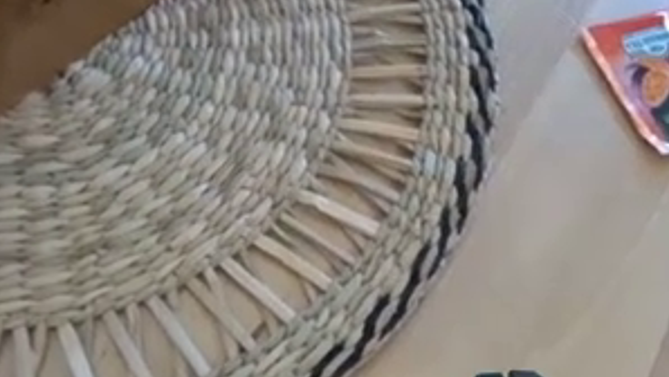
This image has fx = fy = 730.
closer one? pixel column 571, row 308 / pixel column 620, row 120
pixel column 571, row 308
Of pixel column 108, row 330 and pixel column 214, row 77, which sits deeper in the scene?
pixel column 214, row 77
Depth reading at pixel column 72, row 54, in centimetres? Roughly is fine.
30 centimetres
